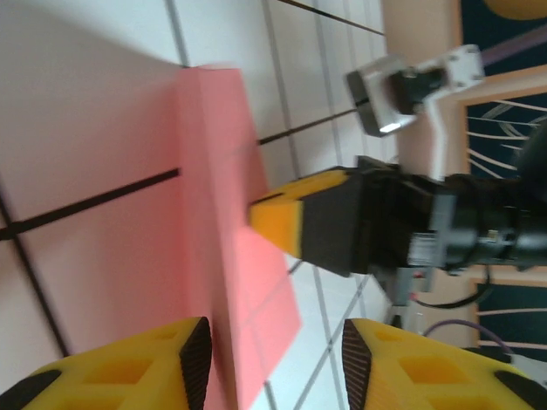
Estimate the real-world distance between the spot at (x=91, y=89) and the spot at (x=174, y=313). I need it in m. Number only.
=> 0.10
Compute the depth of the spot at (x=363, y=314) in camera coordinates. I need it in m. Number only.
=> 0.42
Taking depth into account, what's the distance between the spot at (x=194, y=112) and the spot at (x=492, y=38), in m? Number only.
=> 0.59
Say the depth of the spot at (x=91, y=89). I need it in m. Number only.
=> 0.13
